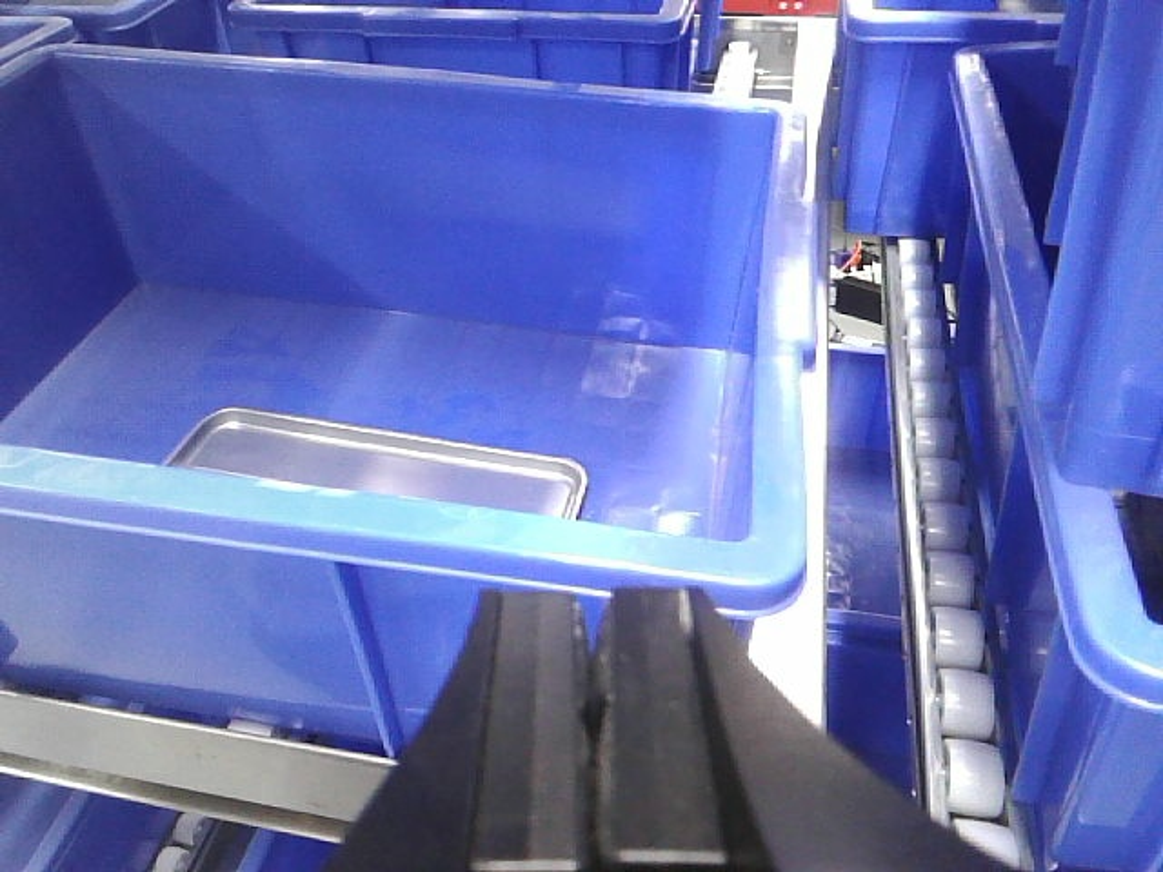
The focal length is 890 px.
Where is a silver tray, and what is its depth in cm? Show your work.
Pixel: (364, 465)
Endpoints: (190, 434), (583, 495)
Size in pixels = √((583 − 190)² + (495 − 434)²) = 398 px
Physical size ≈ 23.6 cm
Distance from the camera = focal length × physical size / size in pixels = 890 × 23.6 / 398 = 52.8 cm
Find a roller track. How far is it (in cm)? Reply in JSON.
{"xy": [945, 600], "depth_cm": 45.7}
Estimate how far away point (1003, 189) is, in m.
0.432
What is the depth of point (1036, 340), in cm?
33.8
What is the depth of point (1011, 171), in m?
0.444
